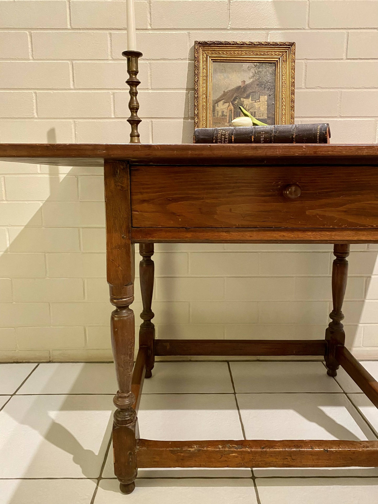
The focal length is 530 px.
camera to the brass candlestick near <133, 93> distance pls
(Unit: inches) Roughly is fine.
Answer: 50
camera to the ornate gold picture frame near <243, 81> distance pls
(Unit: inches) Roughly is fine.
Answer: 55
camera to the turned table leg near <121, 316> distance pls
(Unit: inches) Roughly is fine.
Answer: 40
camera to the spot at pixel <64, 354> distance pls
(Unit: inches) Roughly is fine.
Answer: 61
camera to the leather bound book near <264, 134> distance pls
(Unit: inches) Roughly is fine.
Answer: 38
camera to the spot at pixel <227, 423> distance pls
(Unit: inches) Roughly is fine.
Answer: 49
